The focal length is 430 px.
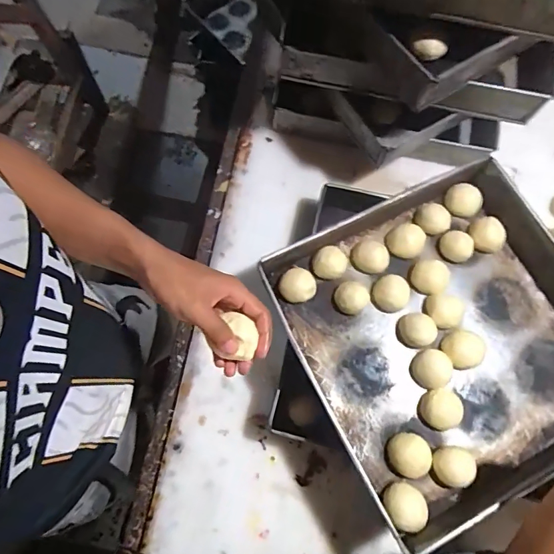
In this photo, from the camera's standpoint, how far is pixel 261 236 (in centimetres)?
77.7

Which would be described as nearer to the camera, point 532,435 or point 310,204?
point 532,435

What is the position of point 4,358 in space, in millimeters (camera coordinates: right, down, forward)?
(-198, 60, 310)

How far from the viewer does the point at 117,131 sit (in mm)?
2170

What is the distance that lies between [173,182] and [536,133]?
154.5 centimetres

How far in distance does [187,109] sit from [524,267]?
1.872 meters

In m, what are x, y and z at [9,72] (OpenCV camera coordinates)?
(-1.062, -0.811, 1.689)

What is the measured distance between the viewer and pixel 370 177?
32.56 inches

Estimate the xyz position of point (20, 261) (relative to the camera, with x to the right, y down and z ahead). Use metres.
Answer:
(-0.197, -0.012, 0.327)

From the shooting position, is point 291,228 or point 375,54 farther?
point 291,228

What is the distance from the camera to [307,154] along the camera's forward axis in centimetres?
85.1

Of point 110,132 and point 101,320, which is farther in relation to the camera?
point 110,132

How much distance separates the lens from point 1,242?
30.3 cm

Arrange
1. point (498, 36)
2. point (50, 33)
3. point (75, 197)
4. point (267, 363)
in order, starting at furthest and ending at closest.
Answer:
point (50, 33) → point (267, 363) → point (498, 36) → point (75, 197)

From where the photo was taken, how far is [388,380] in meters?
0.631

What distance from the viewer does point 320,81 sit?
684mm

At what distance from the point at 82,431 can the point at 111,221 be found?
228 mm

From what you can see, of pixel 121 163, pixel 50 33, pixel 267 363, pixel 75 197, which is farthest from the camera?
pixel 121 163

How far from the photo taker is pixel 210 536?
61.8 cm

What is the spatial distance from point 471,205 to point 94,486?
0.719 meters

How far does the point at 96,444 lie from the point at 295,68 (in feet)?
1.977

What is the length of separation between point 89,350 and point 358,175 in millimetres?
588

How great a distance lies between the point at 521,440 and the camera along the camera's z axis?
60.6 cm
